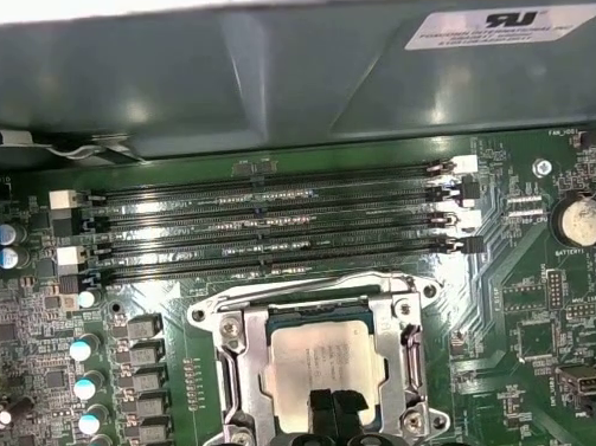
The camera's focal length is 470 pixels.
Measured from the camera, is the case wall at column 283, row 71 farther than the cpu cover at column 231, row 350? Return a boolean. false
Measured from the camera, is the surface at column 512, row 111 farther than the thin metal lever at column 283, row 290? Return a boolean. false
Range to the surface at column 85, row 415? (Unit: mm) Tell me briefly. The surface at column 85, row 415 sits 178 millimetres from the camera.
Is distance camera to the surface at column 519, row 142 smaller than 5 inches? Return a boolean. false
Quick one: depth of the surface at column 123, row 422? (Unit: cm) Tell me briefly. The distance from the camera to the surface at column 123, row 422 is 18.7 centimetres.
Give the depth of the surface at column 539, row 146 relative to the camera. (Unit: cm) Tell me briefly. Looking through the camera, the surface at column 539, row 146 is about 19.4 centimetres away.
